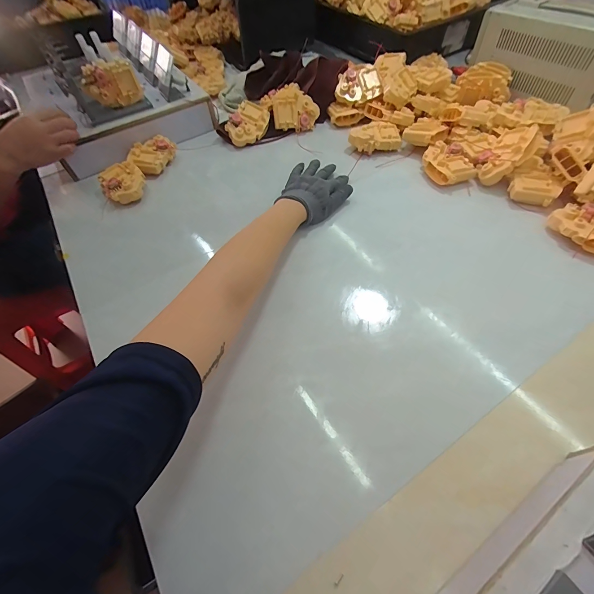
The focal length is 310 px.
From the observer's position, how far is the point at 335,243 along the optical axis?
1.602ft

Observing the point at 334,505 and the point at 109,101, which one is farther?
the point at 109,101

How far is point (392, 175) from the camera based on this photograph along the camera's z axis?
1.906 ft

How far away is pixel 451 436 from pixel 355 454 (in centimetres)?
10.0

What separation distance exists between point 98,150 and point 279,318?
51.5 centimetres

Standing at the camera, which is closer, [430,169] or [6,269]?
[430,169]

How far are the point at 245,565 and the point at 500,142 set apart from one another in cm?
68.9

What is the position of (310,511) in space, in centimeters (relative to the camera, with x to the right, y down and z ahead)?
(1.3, 20.5, 29.8)

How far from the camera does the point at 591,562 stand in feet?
0.685

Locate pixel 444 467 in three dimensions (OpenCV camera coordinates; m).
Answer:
(0.144, 0.167, 0.306)

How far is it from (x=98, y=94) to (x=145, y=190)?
21.4 cm

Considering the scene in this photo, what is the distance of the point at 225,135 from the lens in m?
0.668

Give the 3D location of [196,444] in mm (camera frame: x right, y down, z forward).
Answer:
(-107, 158, 333)

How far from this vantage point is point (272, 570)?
0.901 ft

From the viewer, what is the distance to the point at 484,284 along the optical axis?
42.8cm

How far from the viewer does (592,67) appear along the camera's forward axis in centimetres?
54.7

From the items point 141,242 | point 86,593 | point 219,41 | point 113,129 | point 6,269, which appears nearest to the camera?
point 86,593

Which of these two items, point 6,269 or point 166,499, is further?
point 6,269

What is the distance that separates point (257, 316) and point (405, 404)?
0.210 metres

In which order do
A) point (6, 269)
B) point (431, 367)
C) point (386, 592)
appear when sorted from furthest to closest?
1. point (6, 269)
2. point (431, 367)
3. point (386, 592)

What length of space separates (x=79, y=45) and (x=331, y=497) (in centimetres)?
106.5

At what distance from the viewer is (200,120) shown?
679 mm

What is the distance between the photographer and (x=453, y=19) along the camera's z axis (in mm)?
784
